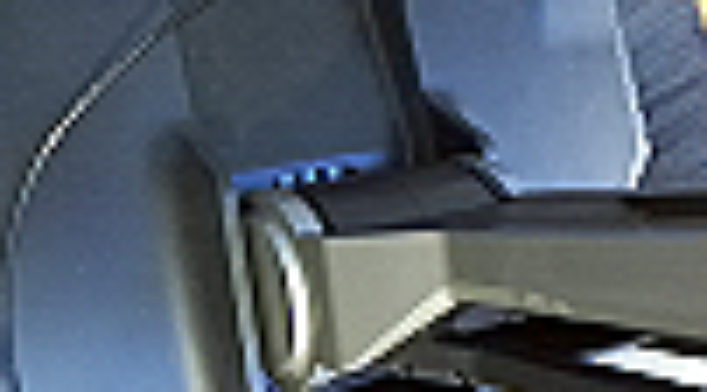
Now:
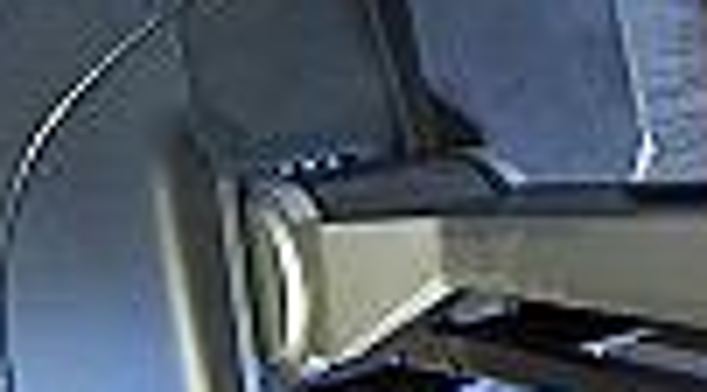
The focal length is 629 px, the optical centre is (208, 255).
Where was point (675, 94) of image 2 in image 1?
out of view
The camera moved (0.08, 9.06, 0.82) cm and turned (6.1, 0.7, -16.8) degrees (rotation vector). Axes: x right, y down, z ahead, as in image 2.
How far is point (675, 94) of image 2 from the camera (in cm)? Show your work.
In image 1: out of view, so can't triangulate
Estimated depth: about 100.3 cm
